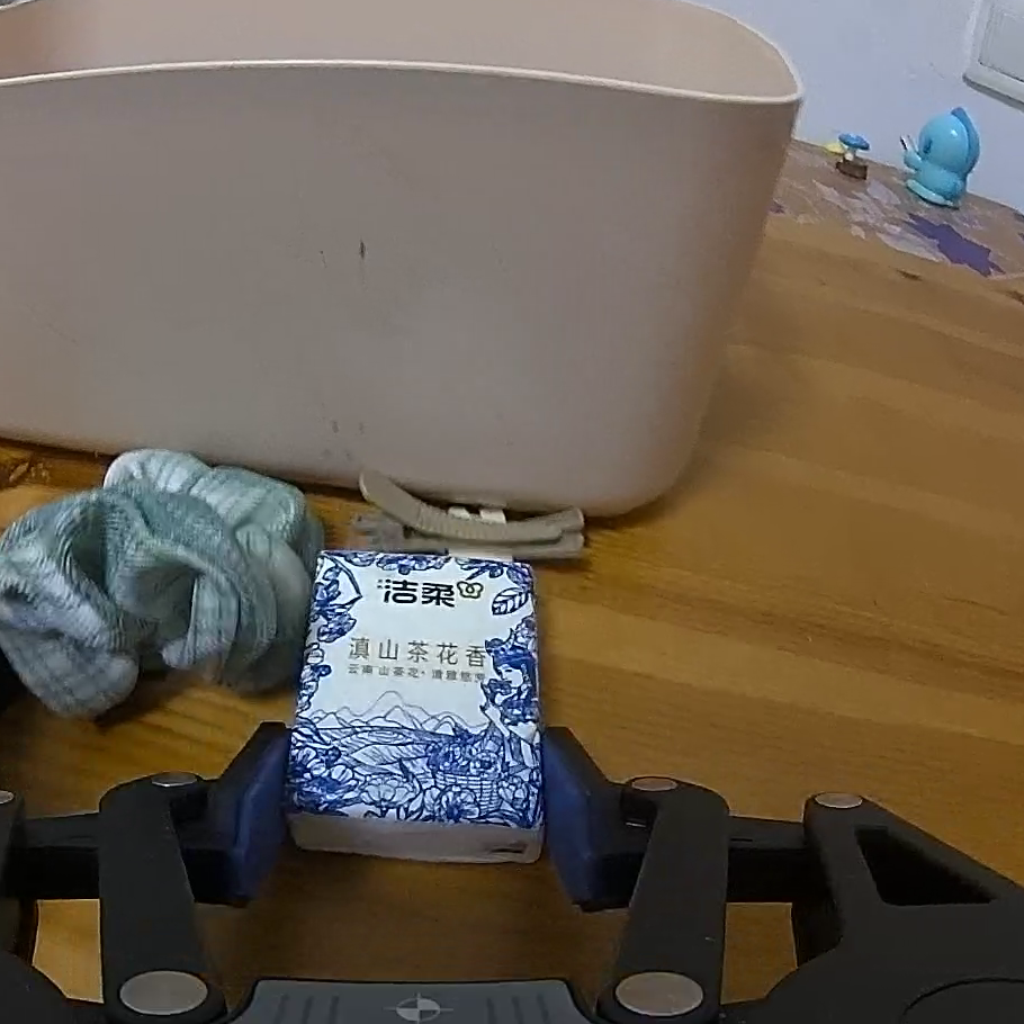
Q: Suppose a lens blur is added that grows stronger with distance from the camera. Which of the blue-patterned tissue pack or the blue figurine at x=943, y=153 would be less blurred?
1. the blue figurine
2. the blue-patterned tissue pack
A: 2.
Q: If this photo were mirrored horizontally, would the blue-patterned tissue pack appear to the left or right of the blue figurine?
1. right
2. left
A: 1.
Q: In pixel coordinates where y counts downward from the top row, which of the blue figurine or the blue-patterned tissue pack has the larger y value?
1. the blue figurine
2. the blue-patterned tissue pack
A: 2.
Q: Dragging a cursor across the photo from the left edge to the right edge, which would it pass first, the blue-patterned tissue pack or the blue figurine?
1. the blue figurine
2. the blue-patterned tissue pack
A: 2.
